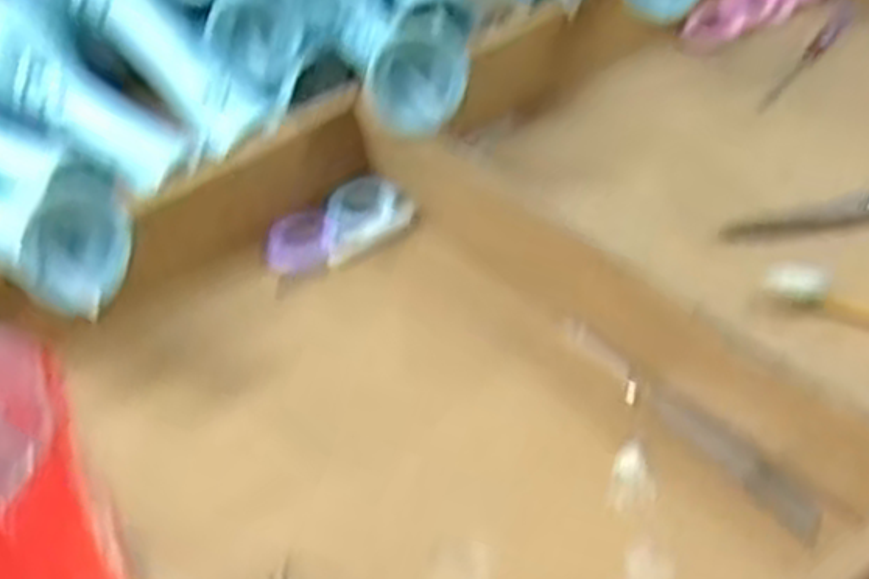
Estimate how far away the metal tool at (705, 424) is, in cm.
51.4
